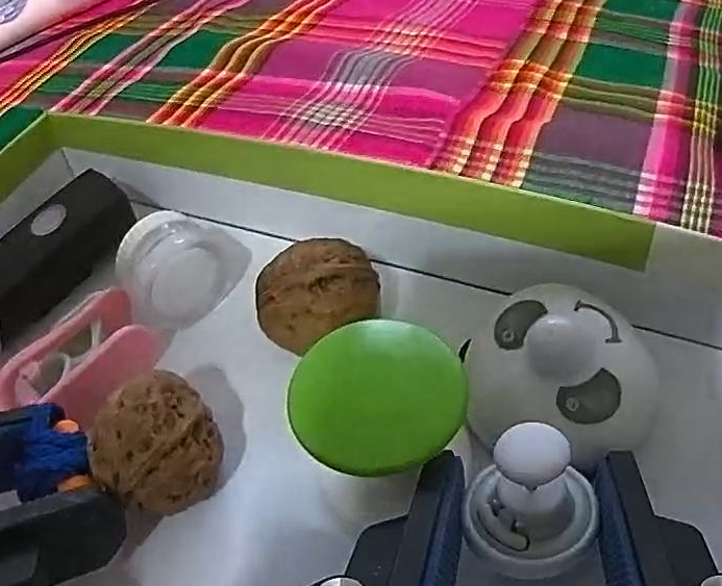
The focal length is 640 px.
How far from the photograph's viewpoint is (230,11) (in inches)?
12.82

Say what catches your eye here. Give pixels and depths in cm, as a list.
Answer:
- green suction cup (377, 396): 11.4 cm
- white panda-face ball (565, 367): 12.2 cm

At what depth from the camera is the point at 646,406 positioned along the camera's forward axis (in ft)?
0.383

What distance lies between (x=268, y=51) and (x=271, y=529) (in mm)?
213

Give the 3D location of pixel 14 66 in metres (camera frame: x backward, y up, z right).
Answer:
(-0.342, 0.137, -0.225)

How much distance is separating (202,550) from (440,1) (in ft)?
0.902

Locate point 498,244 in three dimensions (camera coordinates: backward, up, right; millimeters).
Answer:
(-150, 12, 32)

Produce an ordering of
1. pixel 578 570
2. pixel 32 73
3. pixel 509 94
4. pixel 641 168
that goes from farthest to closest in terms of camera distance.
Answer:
pixel 32 73 → pixel 509 94 → pixel 641 168 → pixel 578 570

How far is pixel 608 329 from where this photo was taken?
123mm

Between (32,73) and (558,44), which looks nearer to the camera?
(558,44)

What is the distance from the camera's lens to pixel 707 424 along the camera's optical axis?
0.128 metres

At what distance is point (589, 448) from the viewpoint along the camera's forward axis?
117mm

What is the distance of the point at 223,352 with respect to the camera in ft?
0.544

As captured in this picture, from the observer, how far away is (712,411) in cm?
12.9

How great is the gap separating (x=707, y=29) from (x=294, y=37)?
0.660ft

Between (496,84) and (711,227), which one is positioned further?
(496,84)

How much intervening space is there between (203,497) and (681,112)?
0.682 ft

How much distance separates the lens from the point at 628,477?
0.325ft
